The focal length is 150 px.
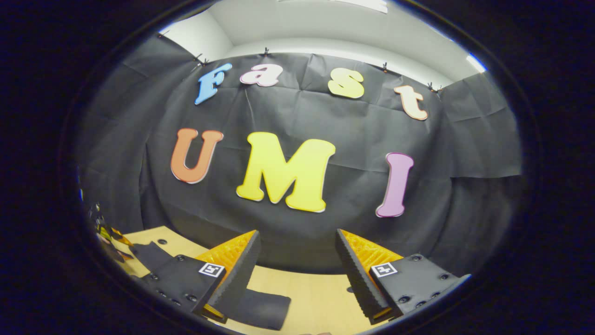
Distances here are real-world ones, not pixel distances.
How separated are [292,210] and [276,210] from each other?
5.9cm

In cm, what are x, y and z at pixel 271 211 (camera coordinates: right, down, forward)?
(-9.9, 16.9, 53.5)

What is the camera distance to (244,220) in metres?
0.536

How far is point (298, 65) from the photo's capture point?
24.37 inches

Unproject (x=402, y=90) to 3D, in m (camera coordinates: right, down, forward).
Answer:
(0.575, -0.509, 0.553)

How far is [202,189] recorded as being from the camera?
1.827 feet

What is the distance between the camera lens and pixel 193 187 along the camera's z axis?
0.558m

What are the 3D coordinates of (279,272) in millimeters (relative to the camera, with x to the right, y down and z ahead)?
(-80, 497, 501)

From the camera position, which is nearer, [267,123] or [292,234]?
[292,234]

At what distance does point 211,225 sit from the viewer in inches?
21.21

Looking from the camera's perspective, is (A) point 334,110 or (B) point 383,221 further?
(A) point 334,110

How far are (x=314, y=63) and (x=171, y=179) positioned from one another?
1.043 metres

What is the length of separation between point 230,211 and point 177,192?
0.331 m

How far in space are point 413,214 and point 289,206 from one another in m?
0.570

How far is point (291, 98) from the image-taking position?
23.38 inches

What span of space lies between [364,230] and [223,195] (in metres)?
0.591

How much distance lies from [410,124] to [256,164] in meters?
0.740

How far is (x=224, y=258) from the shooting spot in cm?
8.0

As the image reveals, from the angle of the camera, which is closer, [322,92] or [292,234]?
[292,234]

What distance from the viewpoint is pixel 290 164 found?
1.806 feet

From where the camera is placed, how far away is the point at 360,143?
549mm
